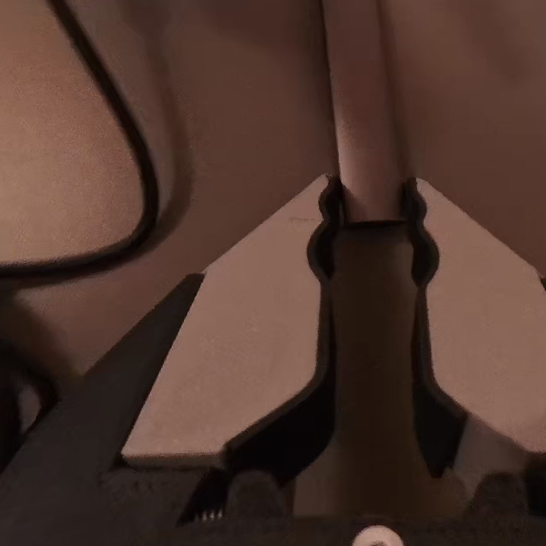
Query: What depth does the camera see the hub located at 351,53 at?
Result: Approx. 15.5 cm
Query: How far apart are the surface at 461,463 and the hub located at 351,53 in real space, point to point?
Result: Approx. 13.4 cm
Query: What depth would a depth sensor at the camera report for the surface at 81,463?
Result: Approx. 7.1 cm
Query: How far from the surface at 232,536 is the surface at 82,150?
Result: Approx. 13.8 cm
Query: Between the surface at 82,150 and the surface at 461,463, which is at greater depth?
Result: The surface at 82,150
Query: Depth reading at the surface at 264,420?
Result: Approx. 7.1 cm
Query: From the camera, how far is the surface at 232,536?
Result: Approx. 5.6 cm
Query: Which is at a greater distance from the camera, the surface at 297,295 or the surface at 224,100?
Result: The surface at 224,100
